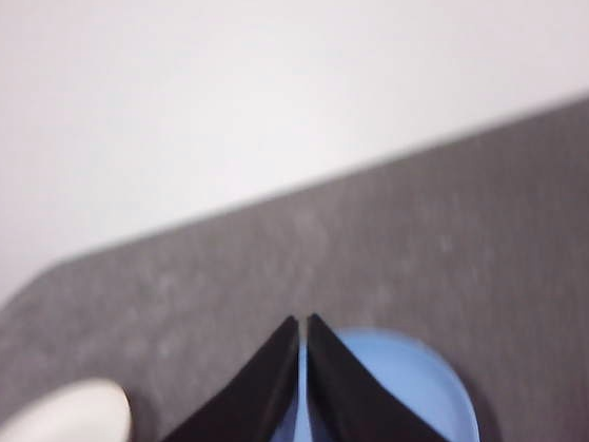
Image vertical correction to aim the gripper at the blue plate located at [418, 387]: Down
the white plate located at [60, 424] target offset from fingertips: 23 cm to the left, 28 cm down and 25 cm forward
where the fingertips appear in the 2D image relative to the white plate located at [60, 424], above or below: Above
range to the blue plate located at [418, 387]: 33 cm
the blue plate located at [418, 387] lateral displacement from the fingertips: 8 cm to the right
